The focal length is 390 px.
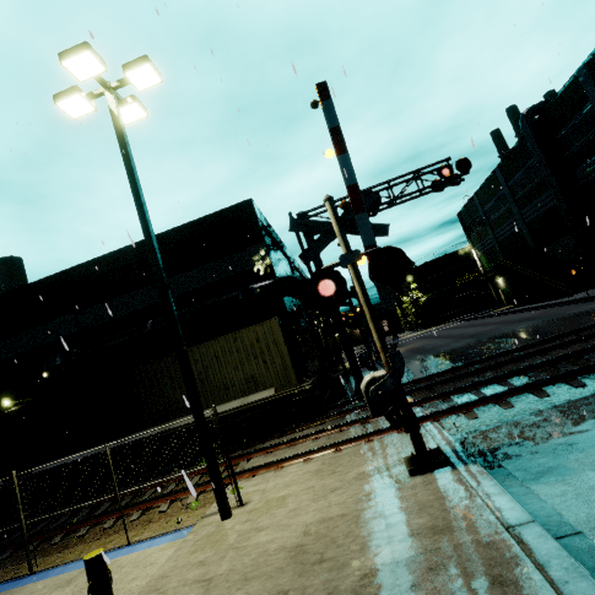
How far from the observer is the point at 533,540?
4.02m

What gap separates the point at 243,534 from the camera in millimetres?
6643

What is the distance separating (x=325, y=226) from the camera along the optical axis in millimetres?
7789

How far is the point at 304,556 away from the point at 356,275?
4.48 m

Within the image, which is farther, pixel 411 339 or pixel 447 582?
pixel 411 339

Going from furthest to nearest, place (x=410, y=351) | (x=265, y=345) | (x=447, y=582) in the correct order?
1. (x=410, y=351)
2. (x=265, y=345)
3. (x=447, y=582)

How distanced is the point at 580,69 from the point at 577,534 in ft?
109

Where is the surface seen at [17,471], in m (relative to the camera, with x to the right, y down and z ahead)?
(-11.05, 6.86, 15.55)

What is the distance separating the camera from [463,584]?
3763mm

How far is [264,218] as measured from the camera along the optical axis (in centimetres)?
2261

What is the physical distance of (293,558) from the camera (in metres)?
5.28

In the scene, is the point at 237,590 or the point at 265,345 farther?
the point at 265,345

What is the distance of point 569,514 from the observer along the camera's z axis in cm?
473

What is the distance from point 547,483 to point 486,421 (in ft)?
10.7

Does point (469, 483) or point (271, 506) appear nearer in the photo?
point (469, 483)

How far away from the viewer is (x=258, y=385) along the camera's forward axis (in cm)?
1458

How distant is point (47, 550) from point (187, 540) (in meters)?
5.57

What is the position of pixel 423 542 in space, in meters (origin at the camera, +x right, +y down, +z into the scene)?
(1.46, 2.83, 4.65)

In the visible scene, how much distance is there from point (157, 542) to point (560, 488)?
7.16 meters

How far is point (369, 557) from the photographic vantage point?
4.72 meters

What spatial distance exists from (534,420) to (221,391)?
10149 millimetres

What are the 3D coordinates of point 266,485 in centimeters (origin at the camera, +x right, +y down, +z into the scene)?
(-70, 421, 895)

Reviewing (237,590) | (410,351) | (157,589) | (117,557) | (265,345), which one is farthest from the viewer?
(410,351)
